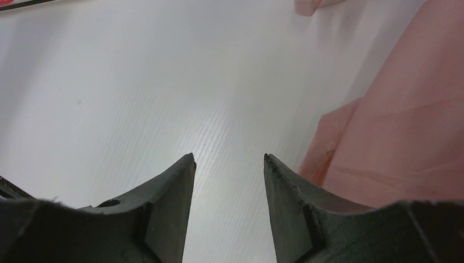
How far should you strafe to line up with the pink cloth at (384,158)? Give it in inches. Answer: 4.6 in right
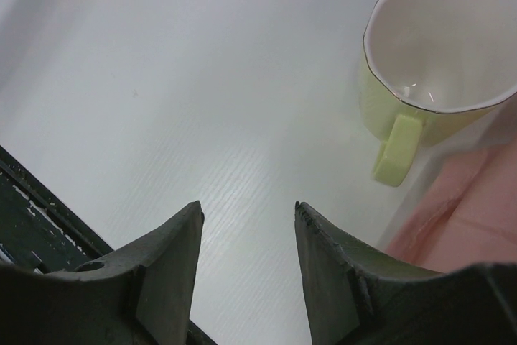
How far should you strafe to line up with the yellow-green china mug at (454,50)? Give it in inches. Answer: 5.6 in right
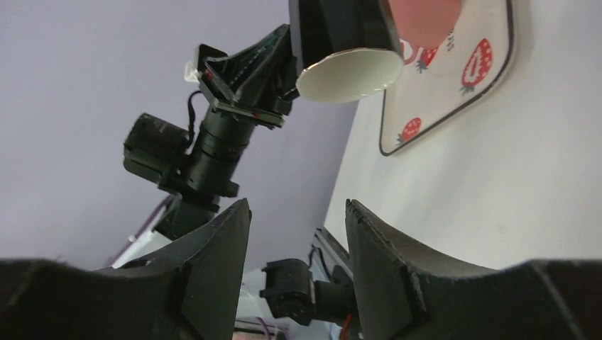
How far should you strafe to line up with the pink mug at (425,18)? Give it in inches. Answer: 7.3 in right
